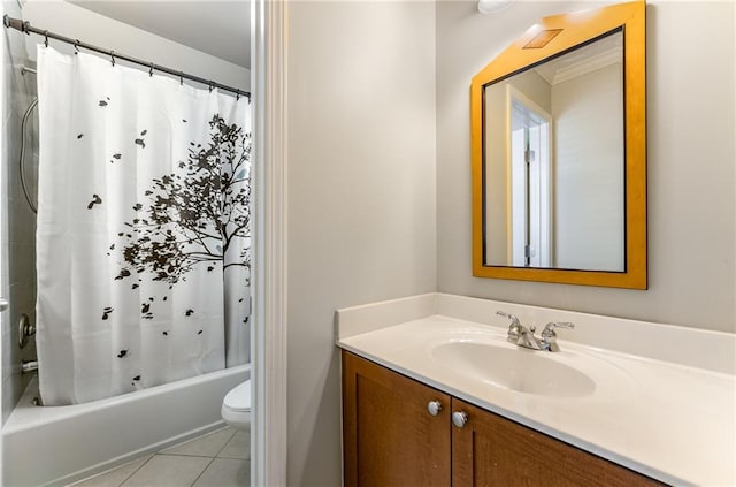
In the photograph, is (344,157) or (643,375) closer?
(643,375)

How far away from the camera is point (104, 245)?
161 cm

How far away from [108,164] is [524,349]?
211 centimetres

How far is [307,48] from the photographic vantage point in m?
1.04

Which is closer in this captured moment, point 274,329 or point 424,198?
point 274,329

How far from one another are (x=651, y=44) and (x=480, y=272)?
2.89 feet

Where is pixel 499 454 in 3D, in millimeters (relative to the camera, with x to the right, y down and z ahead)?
(283, 453, 670)

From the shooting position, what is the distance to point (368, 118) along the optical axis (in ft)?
3.97

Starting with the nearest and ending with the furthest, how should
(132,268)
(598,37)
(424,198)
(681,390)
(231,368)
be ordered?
1. (681,390)
2. (598,37)
3. (424,198)
4. (132,268)
5. (231,368)

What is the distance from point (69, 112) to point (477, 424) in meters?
2.18

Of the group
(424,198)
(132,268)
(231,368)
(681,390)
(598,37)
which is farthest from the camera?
(231,368)

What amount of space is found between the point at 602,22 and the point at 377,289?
3.79 feet

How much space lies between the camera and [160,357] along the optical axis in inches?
70.2

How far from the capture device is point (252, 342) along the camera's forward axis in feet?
3.30

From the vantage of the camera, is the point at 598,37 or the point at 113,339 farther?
the point at 113,339

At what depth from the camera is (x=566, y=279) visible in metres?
1.07

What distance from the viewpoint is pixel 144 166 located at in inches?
68.5

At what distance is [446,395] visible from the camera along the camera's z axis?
0.77m

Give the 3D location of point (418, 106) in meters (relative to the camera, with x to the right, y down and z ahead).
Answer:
(0.22, -0.61, 1.40)

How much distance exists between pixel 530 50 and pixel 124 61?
2.22 m

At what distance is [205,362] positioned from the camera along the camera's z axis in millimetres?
1938

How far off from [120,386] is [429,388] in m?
1.73

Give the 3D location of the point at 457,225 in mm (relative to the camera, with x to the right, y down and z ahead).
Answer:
(399, -82, 1394)
